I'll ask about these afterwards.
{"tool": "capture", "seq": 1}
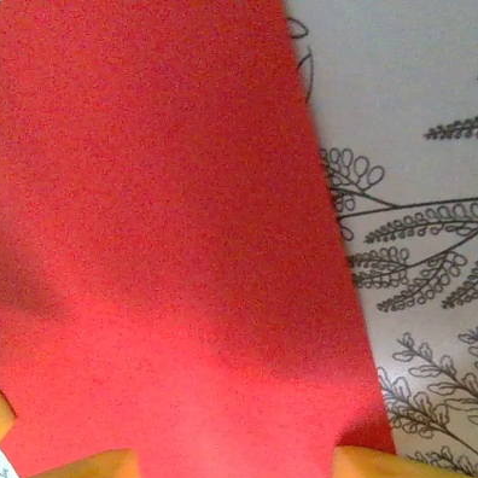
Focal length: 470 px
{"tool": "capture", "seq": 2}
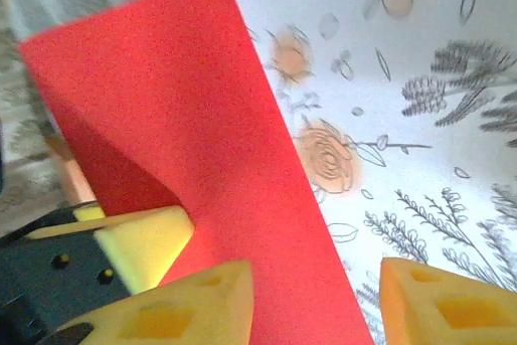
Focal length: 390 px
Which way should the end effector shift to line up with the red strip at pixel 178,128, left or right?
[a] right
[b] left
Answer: b
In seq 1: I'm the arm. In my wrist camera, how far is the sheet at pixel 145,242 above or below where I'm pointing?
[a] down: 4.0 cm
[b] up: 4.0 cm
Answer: b
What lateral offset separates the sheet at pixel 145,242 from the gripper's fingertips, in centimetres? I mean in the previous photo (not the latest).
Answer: left: 1.9 cm
